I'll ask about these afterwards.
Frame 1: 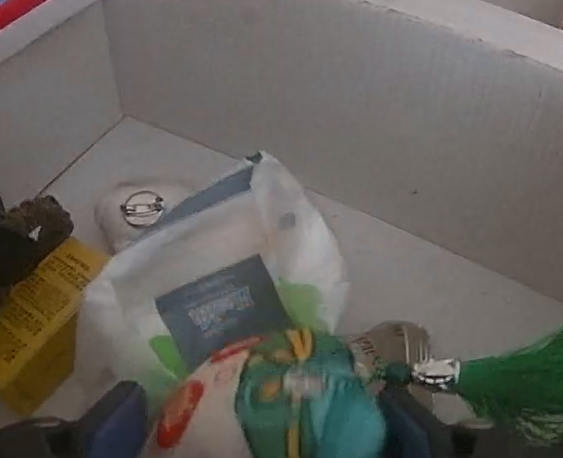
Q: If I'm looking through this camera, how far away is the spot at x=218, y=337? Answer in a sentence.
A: From where the picture was taken, the spot at x=218, y=337 is about 211 mm away.
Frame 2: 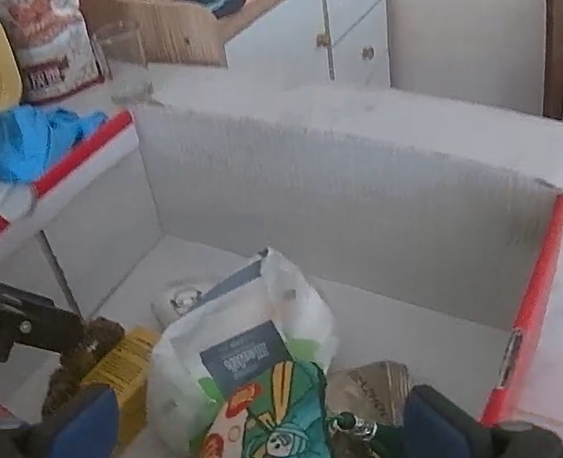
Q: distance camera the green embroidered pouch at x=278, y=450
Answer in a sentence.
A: The distance between the lens and the green embroidered pouch at x=278, y=450 is 220 mm.
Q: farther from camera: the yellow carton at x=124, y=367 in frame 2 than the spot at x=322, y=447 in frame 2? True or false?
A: True.
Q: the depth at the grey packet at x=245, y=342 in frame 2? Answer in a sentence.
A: The z-distance from the camera to the grey packet at x=245, y=342 in frame 2 is 311 mm.
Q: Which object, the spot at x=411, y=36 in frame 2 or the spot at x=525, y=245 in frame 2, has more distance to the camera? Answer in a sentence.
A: Between the spot at x=411, y=36 in frame 2 and the spot at x=525, y=245 in frame 2, the one lying at greater depth is the spot at x=411, y=36 in frame 2.
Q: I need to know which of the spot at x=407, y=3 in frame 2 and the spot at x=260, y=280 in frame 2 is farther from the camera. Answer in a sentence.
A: Of the spot at x=407, y=3 in frame 2 and the spot at x=260, y=280 in frame 2, the more remote from the camera is the spot at x=407, y=3 in frame 2.
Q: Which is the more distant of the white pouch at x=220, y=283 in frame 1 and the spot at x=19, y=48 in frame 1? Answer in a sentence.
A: Checking the white pouch at x=220, y=283 in frame 1 against the spot at x=19, y=48 in frame 1, the farther from the camera turns out to be the spot at x=19, y=48 in frame 1.
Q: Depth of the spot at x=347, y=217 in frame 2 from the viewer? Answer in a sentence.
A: From the lens, the spot at x=347, y=217 in frame 2 is about 363 mm away.
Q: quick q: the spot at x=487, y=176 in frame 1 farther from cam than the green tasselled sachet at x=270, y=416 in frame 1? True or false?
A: True.
